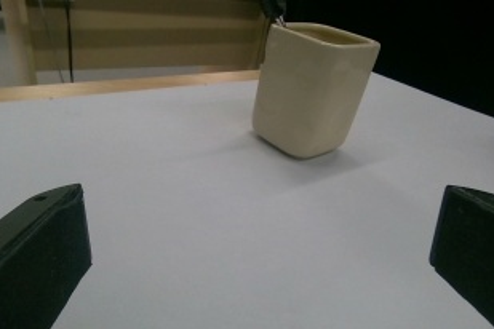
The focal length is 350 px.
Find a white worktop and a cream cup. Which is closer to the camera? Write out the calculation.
White worktop: pixel (205, 240), depth ≈ 23.3 cm
Cream cup: pixel (312, 88), depth ≈ 29.2 cm
Comparison: 23.3 < 29.2
Closer to the camera: white worktop
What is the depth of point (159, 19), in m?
1.584
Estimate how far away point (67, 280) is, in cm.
8.0
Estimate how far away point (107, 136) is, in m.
0.328
